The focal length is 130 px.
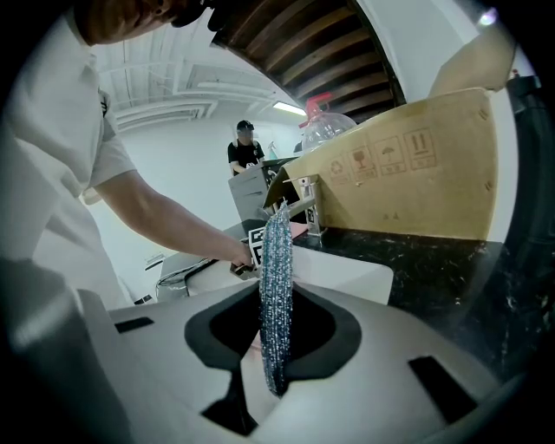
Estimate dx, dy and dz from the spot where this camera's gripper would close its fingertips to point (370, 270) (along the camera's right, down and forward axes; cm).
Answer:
(18.2, 4.5, 10.1)

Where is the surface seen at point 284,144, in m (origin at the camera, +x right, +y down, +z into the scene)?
(0.173, -1.855, 3.018)

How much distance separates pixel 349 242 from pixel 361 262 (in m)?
0.07

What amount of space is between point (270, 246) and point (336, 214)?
323 mm

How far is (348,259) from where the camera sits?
0.854 feet

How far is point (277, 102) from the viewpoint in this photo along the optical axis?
2.16m

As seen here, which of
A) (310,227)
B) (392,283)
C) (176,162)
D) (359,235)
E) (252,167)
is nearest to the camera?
(392,283)

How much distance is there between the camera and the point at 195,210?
1962 millimetres

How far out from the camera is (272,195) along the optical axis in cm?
57.6

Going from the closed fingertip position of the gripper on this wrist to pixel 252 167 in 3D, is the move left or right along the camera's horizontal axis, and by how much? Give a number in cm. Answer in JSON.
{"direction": "left", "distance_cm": 14.5}

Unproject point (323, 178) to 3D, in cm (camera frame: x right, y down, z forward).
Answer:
(12.1, -10.9, 33.3)

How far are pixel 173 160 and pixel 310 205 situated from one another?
236.2 cm

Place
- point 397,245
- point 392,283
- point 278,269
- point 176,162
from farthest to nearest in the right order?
point 176,162 > point 397,245 > point 392,283 > point 278,269

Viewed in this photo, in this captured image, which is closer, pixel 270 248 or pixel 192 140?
pixel 270 248

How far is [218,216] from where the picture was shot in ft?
7.29

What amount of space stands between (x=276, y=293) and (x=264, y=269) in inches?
0.71

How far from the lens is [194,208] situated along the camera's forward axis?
6.403ft

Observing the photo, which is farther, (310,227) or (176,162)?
(176,162)

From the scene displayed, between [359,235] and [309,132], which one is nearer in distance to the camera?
[359,235]

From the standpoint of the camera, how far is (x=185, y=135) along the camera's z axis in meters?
1.71

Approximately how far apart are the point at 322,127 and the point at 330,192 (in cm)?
27.7

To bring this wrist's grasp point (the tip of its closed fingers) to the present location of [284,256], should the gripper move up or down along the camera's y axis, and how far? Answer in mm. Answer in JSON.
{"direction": "up", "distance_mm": 27}

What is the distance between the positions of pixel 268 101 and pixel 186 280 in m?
3.08

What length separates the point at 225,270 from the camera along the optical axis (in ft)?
1.06

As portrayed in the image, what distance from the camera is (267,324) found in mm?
72

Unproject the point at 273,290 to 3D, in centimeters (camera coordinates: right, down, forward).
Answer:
(-0.3, 4.6, 7.9)

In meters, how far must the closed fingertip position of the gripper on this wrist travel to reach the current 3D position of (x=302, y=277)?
0.16
